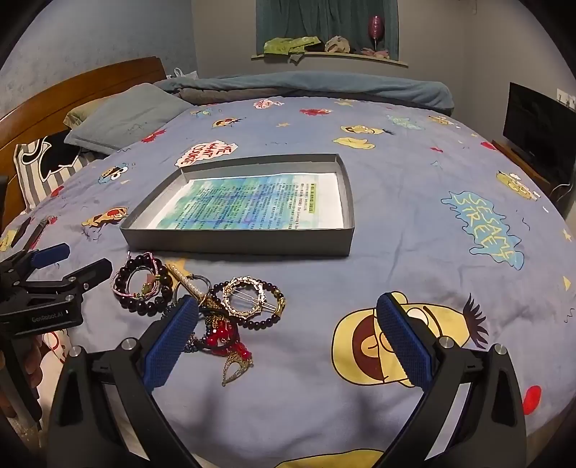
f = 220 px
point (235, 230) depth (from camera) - 0.211m.
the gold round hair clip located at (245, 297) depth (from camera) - 0.200m.
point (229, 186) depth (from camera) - 0.361m.
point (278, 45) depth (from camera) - 1.592m.
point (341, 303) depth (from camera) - 0.181m.
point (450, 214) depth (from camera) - 0.255m.
